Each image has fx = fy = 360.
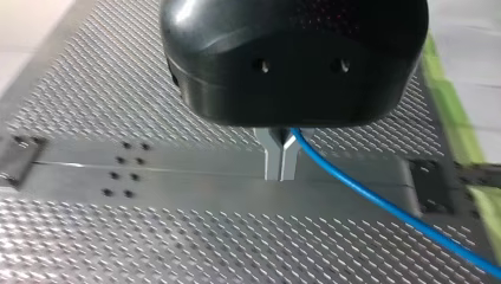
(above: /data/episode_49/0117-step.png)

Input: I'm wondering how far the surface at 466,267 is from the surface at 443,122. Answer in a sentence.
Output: Between the surface at 443,122 and the surface at 466,267, the distance is 271 mm.
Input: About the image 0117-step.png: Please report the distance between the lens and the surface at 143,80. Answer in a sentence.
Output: The estimated depth of the surface at 143,80 from the camera is 682 mm.
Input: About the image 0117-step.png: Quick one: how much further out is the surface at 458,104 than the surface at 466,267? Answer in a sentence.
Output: The surface at 458,104 is farther from the camera than the surface at 466,267 by 204 mm.
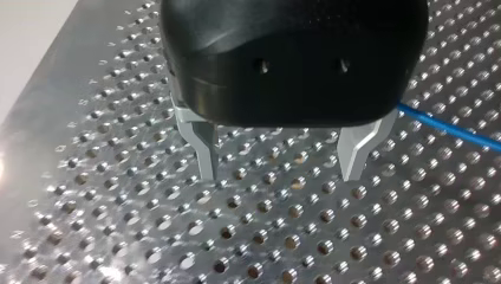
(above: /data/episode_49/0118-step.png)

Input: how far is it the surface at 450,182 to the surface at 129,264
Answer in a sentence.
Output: The surface at 129,264 lies at a distance from the surface at 450,182 of about 213 mm.
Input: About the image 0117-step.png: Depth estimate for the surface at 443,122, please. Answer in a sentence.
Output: The distance from the camera to the surface at 443,122 is 635 mm.
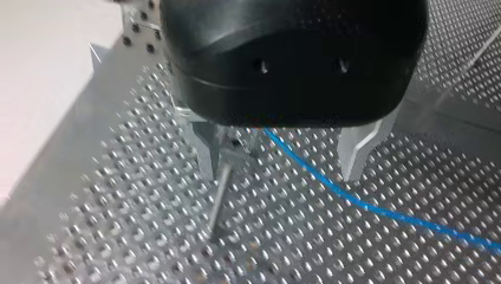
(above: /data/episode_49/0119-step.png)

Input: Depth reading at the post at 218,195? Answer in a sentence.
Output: From the lens, the post at 218,195 is about 276 mm away.
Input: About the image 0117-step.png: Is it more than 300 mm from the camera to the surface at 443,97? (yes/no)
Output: Yes.
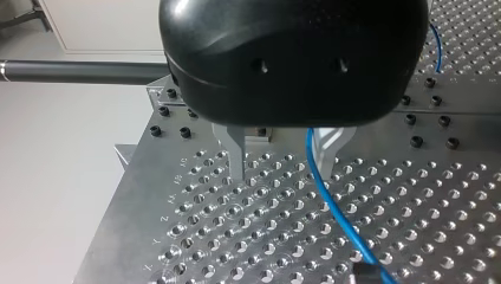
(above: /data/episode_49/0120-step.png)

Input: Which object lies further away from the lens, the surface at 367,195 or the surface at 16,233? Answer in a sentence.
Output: Given the surface at 367,195 and the surface at 16,233, the farther one from the lens is the surface at 16,233.
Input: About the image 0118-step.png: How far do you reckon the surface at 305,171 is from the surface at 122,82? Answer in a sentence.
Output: distance from the surface at 305,171 to the surface at 122,82 is roughly 156 mm
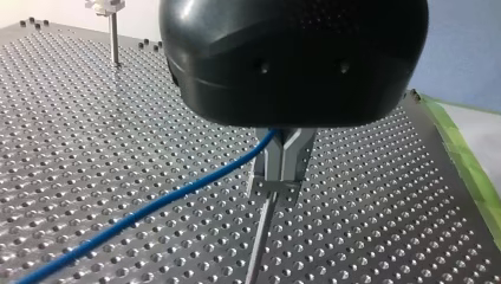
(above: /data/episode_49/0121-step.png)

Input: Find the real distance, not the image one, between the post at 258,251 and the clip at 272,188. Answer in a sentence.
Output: The distance separating the post at 258,251 and the clip at 272,188 is roughly 62 mm.
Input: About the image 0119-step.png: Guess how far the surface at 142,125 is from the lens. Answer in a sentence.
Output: Looking through the camera, the surface at 142,125 is about 378 mm away.
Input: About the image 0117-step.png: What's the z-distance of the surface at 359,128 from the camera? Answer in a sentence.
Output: The surface at 359,128 lies at roughly 620 mm from the camera.
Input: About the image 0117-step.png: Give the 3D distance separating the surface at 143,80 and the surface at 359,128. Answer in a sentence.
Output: The real-world distance between the surface at 143,80 and the surface at 359,128 is approximately 408 mm.
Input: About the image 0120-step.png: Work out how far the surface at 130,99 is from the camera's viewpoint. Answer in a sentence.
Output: The camera sees the surface at 130,99 at a depth of 1634 mm.
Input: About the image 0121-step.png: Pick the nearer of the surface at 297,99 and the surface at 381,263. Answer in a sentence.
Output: Between the surface at 297,99 and the surface at 381,263, the lens is nearest to the surface at 297,99.
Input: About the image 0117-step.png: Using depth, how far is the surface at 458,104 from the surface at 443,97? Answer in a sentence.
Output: The surface at 458,104 and the surface at 443,97 are 28 mm apart.
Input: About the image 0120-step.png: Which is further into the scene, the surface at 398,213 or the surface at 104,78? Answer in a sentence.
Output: Ranking the surface at 398,213 and the surface at 104,78 by depth, the farther comes out as the surface at 104,78.
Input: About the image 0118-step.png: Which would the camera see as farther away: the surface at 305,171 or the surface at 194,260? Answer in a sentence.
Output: Depth comparison of the surface at 305,171 and the surface at 194,260: the farther is the surface at 305,171.
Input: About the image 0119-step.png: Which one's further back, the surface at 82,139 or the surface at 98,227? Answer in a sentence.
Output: Checking the surface at 82,139 against the surface at 98,227, the farther from the camera turns out to be the surface at 82,139.
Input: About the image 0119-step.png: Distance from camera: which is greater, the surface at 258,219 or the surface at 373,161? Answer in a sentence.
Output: Seen from the camera, of the surface at 258,219 and the surface at 373,161 the further one is the surface at 373,161.
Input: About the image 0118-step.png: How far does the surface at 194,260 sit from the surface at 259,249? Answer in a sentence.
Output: A straight line from the surface at 259,249 to the surface at 194,260 would be 39 mm long.
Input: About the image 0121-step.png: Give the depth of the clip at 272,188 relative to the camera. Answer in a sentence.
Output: The estimated depth of the clip at 272,188 from the camera is 211 mm.
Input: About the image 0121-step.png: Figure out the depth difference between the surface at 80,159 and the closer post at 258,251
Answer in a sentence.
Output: The surface at 80,159 is more remote from the camera than the post at 258,251 by 142 mm.
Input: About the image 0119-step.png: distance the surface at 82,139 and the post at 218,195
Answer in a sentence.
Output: In the real scene, the surface at 82,139 and the post at 218,195 are separated by 168 mm, point to point.
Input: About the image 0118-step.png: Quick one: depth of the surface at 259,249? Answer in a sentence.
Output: In camera coordinates, the surface at 259,249 has a depth of 217 mm.
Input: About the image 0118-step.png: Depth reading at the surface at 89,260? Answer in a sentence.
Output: From where the picture was taken, the surface at 89,260 is about 211 mm away.
